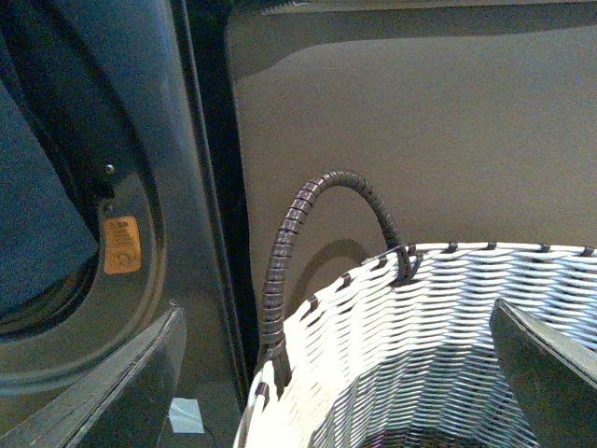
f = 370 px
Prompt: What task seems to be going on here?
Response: Possibly doing laundry

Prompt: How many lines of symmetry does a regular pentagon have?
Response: A regular pentagon has five lines of symmetry.

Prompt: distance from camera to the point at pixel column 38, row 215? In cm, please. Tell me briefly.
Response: It's roughly 27 centimeters from the lens.

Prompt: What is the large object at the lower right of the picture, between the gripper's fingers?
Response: A woven basket

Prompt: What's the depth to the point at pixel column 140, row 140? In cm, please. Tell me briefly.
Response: 29 centimeters or so.

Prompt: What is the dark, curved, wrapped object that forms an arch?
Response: A handle

